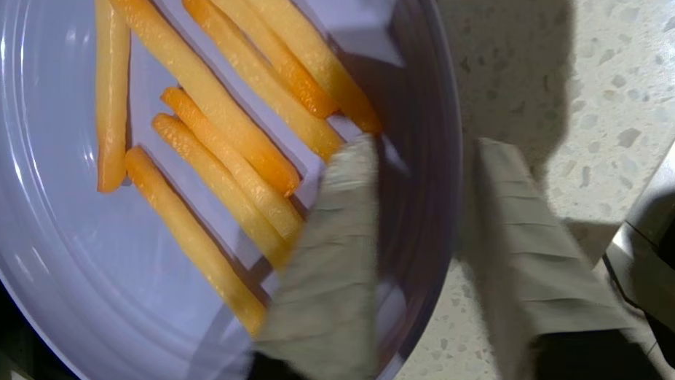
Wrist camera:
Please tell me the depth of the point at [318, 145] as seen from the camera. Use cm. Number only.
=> 14.3
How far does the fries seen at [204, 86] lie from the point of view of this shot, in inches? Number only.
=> 6.2
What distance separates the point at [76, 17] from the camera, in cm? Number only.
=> 18.2
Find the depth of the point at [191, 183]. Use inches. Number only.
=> 7.0
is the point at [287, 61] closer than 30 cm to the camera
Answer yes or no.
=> yes
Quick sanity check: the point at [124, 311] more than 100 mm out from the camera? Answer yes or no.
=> yes
